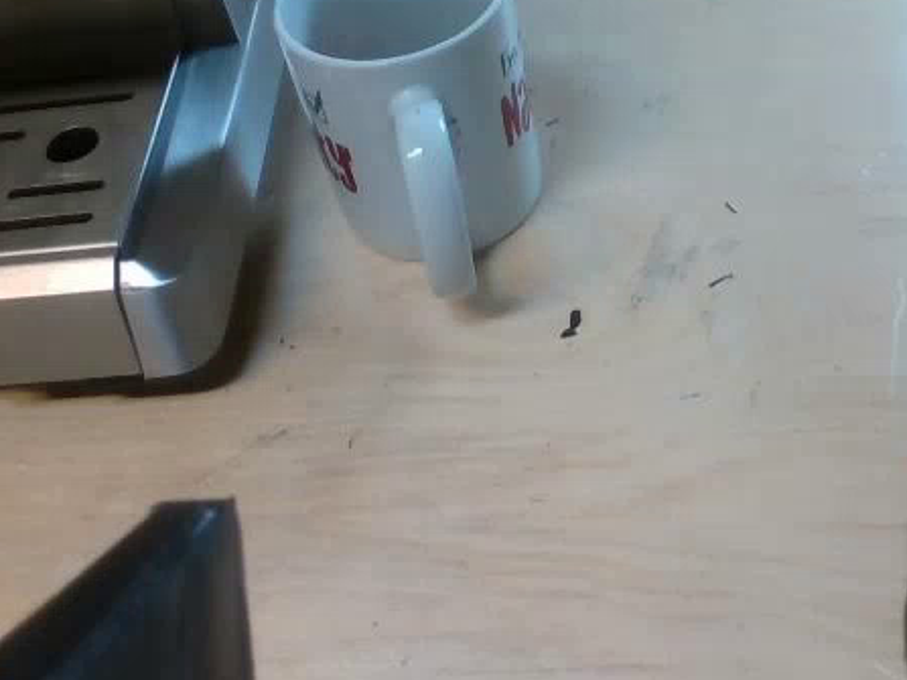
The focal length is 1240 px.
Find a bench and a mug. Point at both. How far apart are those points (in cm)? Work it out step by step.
Bench: at (694, 445), depth ≈ 39.9 cm
Mug: at (402, 78), depth ≈ 40.0 cm
Offset in the image plane ≈ 15.1 cm
Depth offset = 40.0 - 39.9 = 0.1 cm
Distance = sqrt(offset in the image plane^2 + depth offset^2) = sqrt(15.1^2 + 0.1^2) = 15.1 cm
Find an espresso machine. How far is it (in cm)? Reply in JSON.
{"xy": [189, 244], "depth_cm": 41.4}
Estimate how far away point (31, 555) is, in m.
0.401
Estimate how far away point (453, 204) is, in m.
0.397
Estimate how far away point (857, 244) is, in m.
0.449
